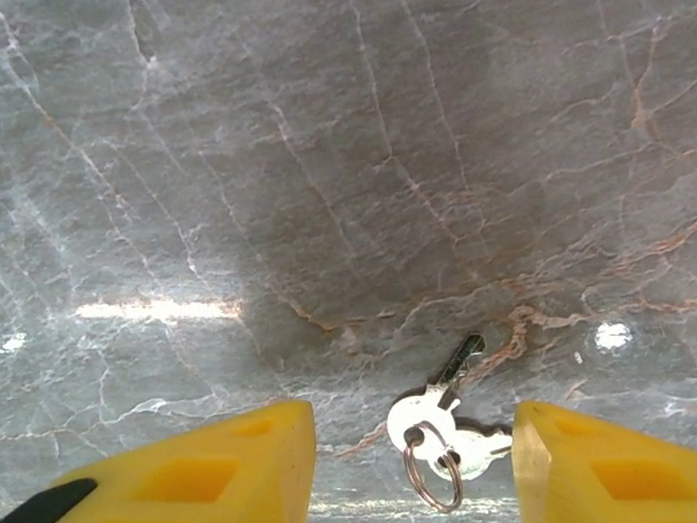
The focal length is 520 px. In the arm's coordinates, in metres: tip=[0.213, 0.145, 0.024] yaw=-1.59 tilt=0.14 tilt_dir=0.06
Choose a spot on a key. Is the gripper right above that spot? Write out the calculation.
Key: at (439, 391)
Going straight down, the gripper lands at: (415, 383)
Error right in the picture ≈ 0.005 m
Error up in the picture ≈ -0.002 m
Picture right, in the arm's axes = (cos(yaw), sin(yaw)) = (cos(-1.59), sin(-1.59)) = (-0.019, -1.000)
Picture up, in the arm's axes = (-sin(yaw), cos(yaw)) = (1.000, -0.019)
Move = error right * picture right + error up * picture up = 0.005 * (-0.019, -1.000) + (-0.002) * (1.000, -0.019) = (-0.002, -0.005) m
Goal = tip + move = (0.213, 0.145) + (-0.002, -0.005) = (0.211, 0.140) m
Distance to move = sqrt((-0.002)^2 + (-0.005)^2) = 0.005 m
Lined up (within 0.02 m)? 0.005 < 0.02, so yes
